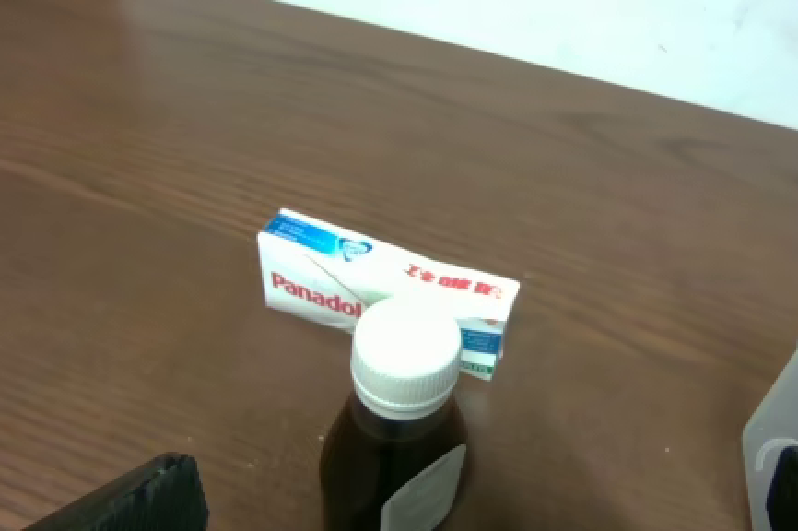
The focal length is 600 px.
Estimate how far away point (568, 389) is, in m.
0.302
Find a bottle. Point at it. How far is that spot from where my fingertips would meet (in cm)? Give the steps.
Where the fingertips would meet: at (467, 482), depth ≈ 9.5 cm
Bottle: at (397, 443), depth ≈ 17.1 cm
Ahead = object depth − fingertip depth = 17.1 − 9.5 = 7.6 cm
Right of the fingertips ≈ -2.1 cm
Down from the fingertips ≈ 1.5 cm
Distance = √(ahead² + right² + down²) = √(7.6² + (-2.1)² + 1.5²) = 8.0 cm
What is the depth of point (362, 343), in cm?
16.0
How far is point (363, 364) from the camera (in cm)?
15.8
